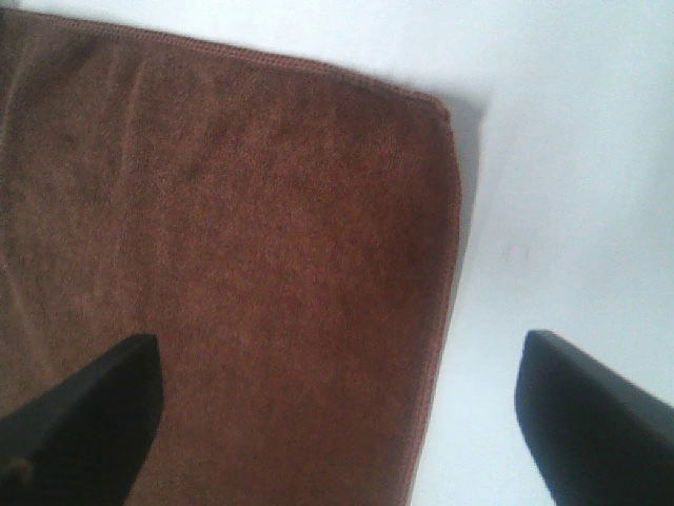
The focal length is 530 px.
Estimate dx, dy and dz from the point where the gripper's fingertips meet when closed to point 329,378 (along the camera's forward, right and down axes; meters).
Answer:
(0.089, -0.003, 0.026)

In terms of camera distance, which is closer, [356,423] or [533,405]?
[533,405]

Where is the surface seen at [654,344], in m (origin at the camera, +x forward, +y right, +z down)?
(0.166, 0.099, 0.034)

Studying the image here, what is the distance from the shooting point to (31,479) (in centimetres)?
7.1

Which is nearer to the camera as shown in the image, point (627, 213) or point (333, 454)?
point (627, 213)

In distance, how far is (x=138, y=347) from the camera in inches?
4.19

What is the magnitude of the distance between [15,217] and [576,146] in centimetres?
24.9

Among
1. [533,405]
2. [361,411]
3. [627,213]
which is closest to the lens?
[533,405]

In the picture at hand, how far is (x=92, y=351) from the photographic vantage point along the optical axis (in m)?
0.254

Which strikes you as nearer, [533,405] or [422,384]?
[533,405]

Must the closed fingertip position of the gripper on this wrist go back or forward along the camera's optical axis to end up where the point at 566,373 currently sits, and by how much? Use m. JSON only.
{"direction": "back", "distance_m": 0.023}

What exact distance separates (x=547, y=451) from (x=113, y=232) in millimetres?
199

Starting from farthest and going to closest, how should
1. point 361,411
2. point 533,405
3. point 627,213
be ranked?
point 361,411
point 627,213
point 533,405

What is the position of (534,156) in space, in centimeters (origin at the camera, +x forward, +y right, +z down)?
(17.1, 6.4, -2.5)

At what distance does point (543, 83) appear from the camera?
0.167 m

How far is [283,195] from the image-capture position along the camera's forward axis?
0.671 feet

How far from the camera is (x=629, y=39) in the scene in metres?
0.156

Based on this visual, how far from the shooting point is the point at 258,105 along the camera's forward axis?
0.202 metres

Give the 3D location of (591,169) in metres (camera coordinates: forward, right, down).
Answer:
(0.165, 0.079, -0.020)

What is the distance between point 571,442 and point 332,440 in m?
0.133

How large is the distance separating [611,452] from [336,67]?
14.8 cm

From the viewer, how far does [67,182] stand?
24.3 cm

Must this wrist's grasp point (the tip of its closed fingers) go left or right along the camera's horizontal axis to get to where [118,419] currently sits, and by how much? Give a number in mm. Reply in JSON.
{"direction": "left", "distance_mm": 41}

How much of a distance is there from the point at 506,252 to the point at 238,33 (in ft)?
0.423

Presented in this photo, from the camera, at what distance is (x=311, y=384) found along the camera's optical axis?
0.698 feet

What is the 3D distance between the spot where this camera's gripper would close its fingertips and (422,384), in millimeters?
85

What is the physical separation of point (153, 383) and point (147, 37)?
15.5cm
